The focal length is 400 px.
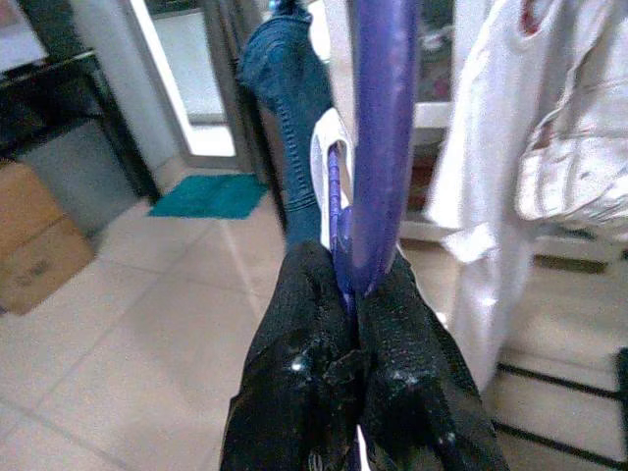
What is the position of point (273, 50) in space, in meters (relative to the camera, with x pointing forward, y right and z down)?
(0.424, -0.045, -0.195)

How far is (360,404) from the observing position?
0.06m

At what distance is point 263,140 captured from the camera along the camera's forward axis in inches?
26.23

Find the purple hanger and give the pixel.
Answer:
(378, 137)

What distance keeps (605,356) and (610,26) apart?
0.73 meters

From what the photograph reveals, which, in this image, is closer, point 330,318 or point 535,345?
point 330,318

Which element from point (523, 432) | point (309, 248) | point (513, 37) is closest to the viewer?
point (309, 248)

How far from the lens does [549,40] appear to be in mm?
436

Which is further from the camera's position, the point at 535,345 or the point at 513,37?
the point at 535,345

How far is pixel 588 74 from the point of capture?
19.20 inches

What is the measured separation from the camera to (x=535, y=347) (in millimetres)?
913

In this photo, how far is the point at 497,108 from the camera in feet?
1.39

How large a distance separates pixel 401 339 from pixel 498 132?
17.53 inches

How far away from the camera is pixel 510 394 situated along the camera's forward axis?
0.85 metres

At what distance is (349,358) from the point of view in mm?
62

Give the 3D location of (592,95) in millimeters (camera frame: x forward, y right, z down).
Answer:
(501, 355, -173)

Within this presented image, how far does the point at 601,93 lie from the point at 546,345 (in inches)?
24.94

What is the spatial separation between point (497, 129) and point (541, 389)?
0.68m
